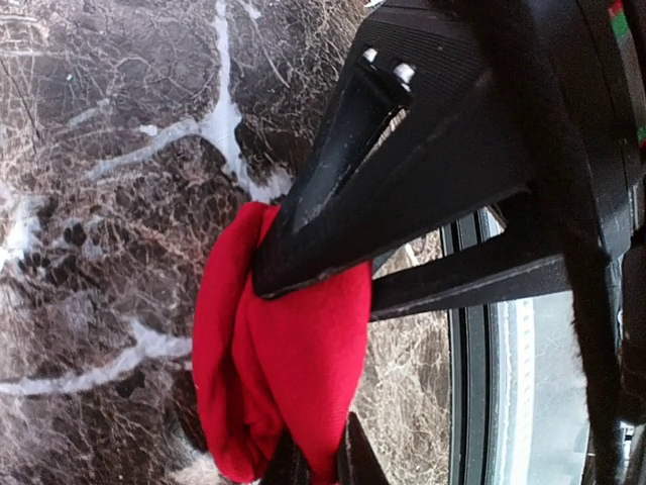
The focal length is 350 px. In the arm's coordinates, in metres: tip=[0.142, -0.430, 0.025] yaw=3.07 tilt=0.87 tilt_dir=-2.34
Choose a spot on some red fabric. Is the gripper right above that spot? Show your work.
Red fabric: at (279, 363)
Spot straight below the gripper: (295, 414)
Error right in the image ≈ -0.020 m
Error up in the image ≈ 0.022 m
Image right, in the arm's axes = (cos(yaw), sin(yaw)) = (cos(3.07), sin(3.07)) = (-0.997, 0.072)
Image up, in the arm's axes = (-sin(yaw), cos(yaw)) = (-0.072, -0.997)
Move = error right × image right + error up × image up = -0.020 × (-0.997, 0.072) + 0.022 × (-0.072, -0.997) = (0.018, -0.023) m
Target = tip + move = (0.142, -0.430) + (0.018, -0.023) = (0.160, -0.453) m
Length of the move = √(0.018² + (-0.023)²) = 0.029 m
Lined up (within 0.02 m)? 0.029 ≥ 0.02, so no
